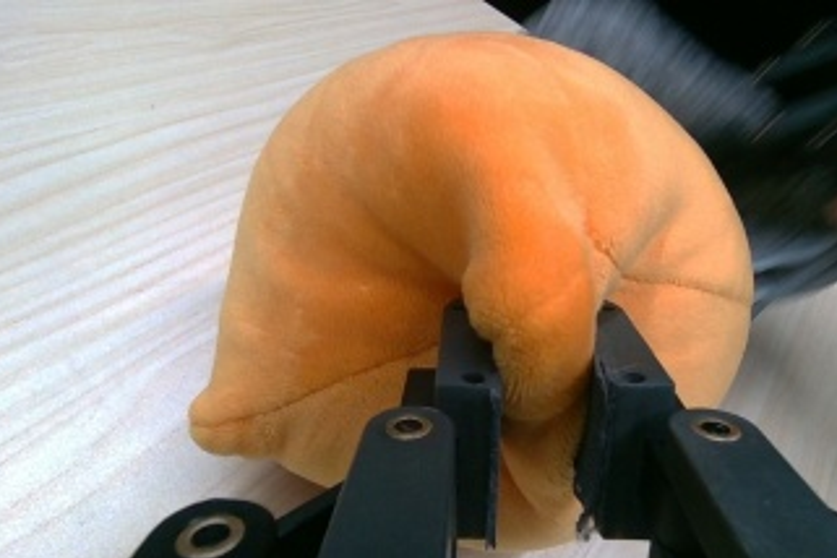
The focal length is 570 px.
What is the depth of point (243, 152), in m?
0.238
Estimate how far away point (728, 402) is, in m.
0.239
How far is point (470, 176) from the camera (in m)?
0.081
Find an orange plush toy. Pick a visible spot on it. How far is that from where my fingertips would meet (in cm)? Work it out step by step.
Where the fingertips would meet: pixel (528, 350), depth ≈ 11.4 cm
Orange plush toy: pixel (475, 235), depth ≈ 8.2 cm
Ahead = object depth - fingertip depth = 8.2 - 11.4 = -3.2 cm
Right of the fingertips ≈ -1.0 cm
Down from the fingertips ≈ -1.9 cm
Straight-line distance = sqrt(ahead^2 + right^2 + down^2) = sqrt((-3.2)^2 + (-1.0)^2 + (-1.9)^2) = 3.9 cm
